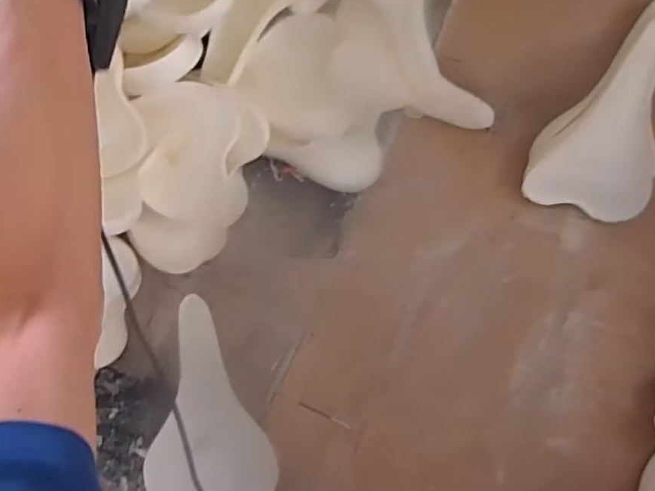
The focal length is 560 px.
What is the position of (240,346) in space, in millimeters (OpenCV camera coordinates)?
(-114, 132, 748)

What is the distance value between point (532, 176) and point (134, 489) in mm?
662

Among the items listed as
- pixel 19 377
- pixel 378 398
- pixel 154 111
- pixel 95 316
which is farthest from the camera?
pixel 378 398

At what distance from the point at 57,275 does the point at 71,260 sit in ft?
0.037

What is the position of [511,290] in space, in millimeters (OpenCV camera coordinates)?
(252, 61, 753)

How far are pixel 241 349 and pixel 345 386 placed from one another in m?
0.145

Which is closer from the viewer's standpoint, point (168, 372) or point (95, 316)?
point (95, 316)

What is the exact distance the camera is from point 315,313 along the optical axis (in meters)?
0.757

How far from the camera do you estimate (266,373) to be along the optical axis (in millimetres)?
740

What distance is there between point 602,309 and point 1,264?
2.301 ft

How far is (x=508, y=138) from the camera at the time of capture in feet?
2.612

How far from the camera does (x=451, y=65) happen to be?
791 mm

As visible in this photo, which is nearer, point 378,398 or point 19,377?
point 19,377

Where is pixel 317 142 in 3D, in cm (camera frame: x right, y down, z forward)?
(-1.2, -13.7, 74.7)

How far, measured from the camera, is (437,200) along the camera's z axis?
2.531 feet

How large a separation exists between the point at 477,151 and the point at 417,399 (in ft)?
1.161

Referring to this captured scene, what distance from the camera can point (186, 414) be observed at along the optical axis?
70.6 cm

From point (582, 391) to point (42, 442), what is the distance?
0.650 metres

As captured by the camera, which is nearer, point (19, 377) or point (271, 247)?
point (19, 377)

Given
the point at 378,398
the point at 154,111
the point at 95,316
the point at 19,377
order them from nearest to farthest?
1. the point at 19,377
2. the point at 95,316
3. the point at 154,111
4. the point at 378,398

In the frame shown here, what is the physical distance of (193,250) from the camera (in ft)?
2.337

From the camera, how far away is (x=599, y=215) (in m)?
0.724

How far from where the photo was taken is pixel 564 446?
690mm
